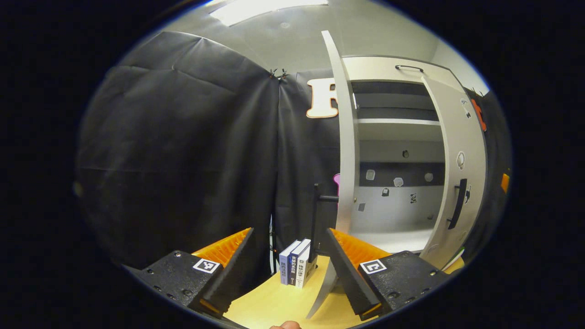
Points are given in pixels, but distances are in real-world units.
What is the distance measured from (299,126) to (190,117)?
690 mm

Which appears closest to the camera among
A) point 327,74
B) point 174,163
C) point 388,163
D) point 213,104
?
point 174,163

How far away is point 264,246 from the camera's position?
81.2cm

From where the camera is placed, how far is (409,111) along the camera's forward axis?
475mm

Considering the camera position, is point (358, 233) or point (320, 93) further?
point (320, 93)

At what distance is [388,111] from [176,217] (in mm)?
984

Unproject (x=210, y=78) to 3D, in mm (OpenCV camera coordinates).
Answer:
(-321, -401, 407)

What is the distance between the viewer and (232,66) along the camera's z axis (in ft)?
1.629

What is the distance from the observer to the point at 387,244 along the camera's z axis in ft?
1.149

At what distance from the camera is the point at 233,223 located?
22.90 inches

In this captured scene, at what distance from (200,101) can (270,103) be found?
0.545 metres

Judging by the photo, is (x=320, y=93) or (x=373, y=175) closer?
(x=373, y=175)

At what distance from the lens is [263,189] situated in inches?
31.89

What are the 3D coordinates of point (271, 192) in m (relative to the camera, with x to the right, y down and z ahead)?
(-0.126, 0.174, 0.889)

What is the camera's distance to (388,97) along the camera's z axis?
0.435m

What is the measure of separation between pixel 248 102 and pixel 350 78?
0.503 meters

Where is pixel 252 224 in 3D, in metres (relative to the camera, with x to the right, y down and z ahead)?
(-0.216, 0.347, 0.714)

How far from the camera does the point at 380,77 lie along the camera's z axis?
323 millimetres

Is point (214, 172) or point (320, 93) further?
point (320, 93)

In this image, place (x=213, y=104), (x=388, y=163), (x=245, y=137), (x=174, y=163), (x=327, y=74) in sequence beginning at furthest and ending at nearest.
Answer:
1. (x=327, y=74)
2. (x=245, y=137)
3. (x=388, y=163)
4. (x=213, y=104)
5. (x=174, y=163)

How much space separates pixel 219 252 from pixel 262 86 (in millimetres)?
921

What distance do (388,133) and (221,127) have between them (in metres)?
0.647

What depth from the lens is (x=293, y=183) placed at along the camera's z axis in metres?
0.949
